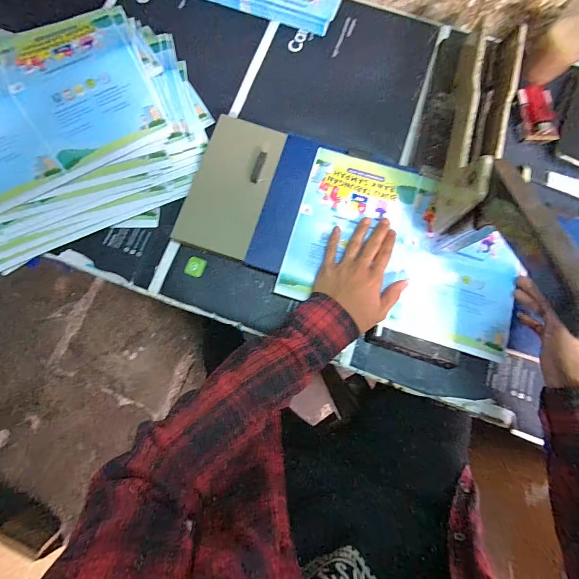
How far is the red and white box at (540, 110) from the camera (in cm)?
51.3
